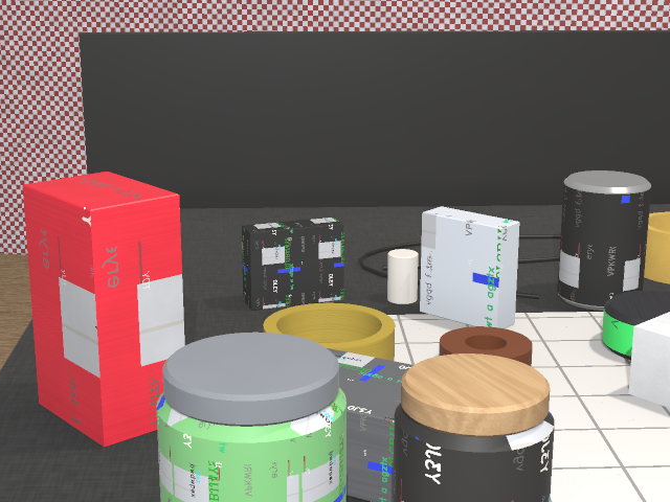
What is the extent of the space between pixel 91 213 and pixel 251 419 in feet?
0.836

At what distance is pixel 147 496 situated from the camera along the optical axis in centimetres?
68.8

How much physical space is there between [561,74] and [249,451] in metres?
0.930

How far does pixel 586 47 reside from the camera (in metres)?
1.324

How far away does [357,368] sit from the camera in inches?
28.77

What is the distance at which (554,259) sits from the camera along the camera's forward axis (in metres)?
1.151

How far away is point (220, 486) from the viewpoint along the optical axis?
505mm

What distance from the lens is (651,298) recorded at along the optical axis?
3.044 ft

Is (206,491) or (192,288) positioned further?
(192,288)

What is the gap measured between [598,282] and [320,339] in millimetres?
270

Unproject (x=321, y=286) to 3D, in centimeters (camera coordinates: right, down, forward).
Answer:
(-1.2, 3.1, 102.6)

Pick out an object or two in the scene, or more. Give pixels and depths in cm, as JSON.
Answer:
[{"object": "box", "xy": [292, 263], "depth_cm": 101.0}, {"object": "can", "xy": [602, 236], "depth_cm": 98.4}]

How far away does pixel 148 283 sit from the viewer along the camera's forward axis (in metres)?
0.744

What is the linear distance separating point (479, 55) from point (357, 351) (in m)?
0.624

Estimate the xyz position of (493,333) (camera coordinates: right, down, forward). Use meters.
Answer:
(0.123, 0.064, 0.897)

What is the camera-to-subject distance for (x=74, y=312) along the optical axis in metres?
0.746

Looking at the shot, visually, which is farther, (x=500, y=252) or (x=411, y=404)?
(x=500, y=252)

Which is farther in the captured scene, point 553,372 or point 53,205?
point 553,372
